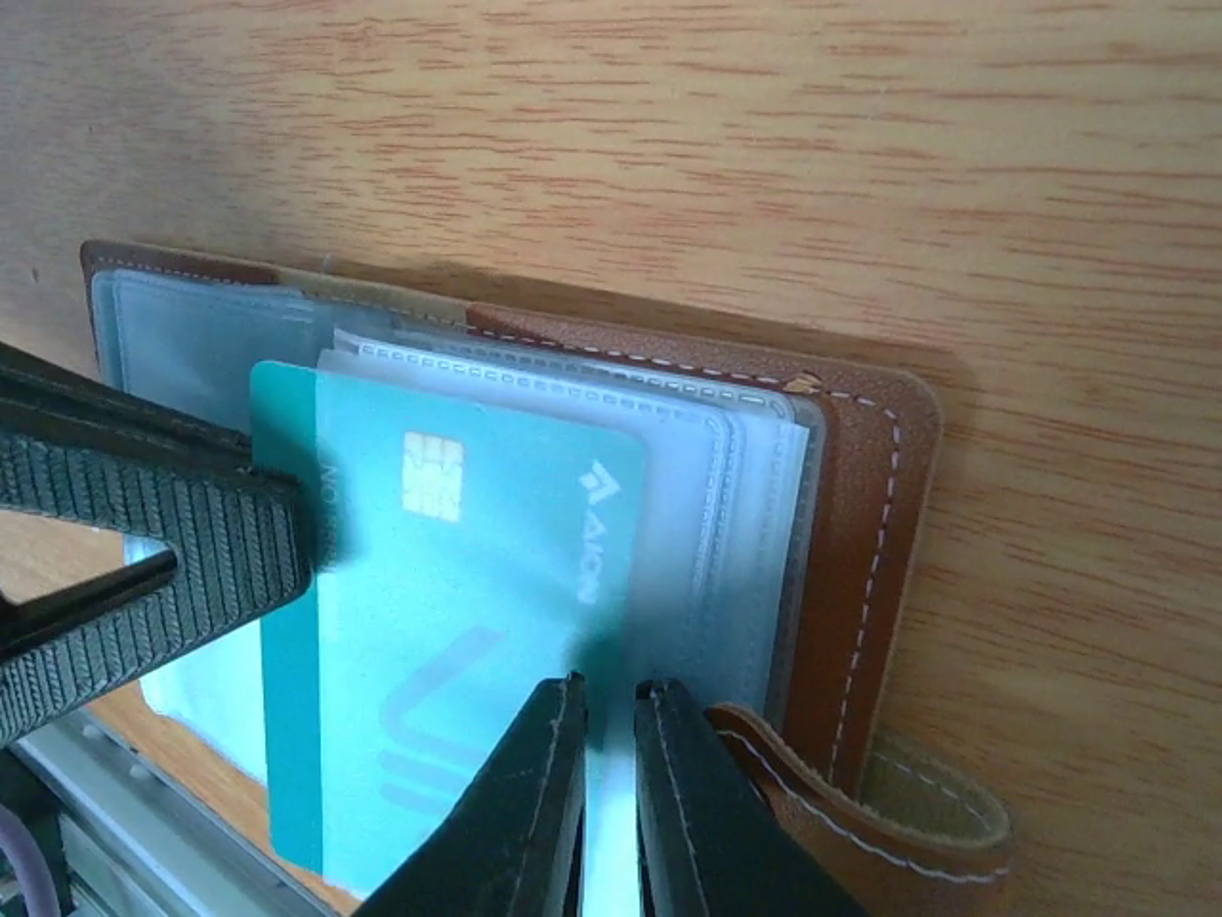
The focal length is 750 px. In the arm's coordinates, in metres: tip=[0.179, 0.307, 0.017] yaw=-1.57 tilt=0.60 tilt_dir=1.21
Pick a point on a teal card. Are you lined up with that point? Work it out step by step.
Teal card: at (478, 524)
Where the gripper would land if lowered straight down: (610, 719)
Error right in the picture ≈ -0.015 m
Error up in the picture ≈ 0.025 m
Picture right, in the arm's axes = (cos(yaw), sin(yaw)) = (cos(-1.57), sin(-1.57)) = (0.001, -1.000)
Picture up, in the arm's axes = (-sin(yaw), cos(yaw)) = (1.000, 0.001)
Move = error right × picture right + error up × picture up = -0.015 × (0.001, -1.000) + 0.025 × (1.000, 0.001) = (0.025, 0.015) m
Goal = tip + move = (0.179, 0.307) + (0.025, 0.015) = (0.204, 0.322) m
Distance to move = √(0.025² + 0.015²) = 0.029 m
Lined up (within 0.02 m)? 0.029 ≥ 0.02, so no
